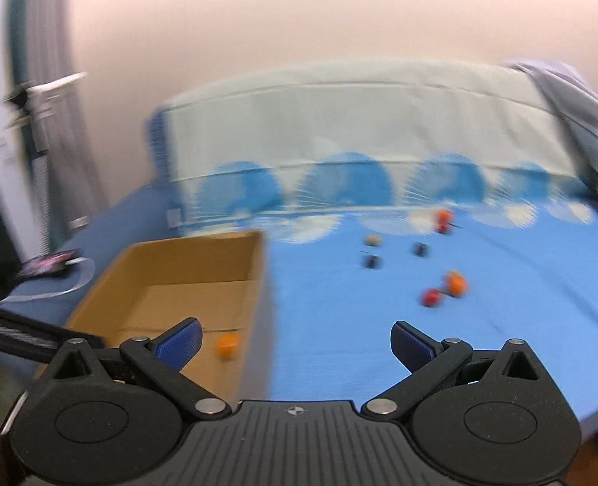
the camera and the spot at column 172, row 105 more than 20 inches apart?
yep
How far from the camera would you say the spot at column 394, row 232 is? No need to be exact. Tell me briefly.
Its depth is about 27 inches.
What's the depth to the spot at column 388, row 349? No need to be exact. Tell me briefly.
The depth is 16 inches.
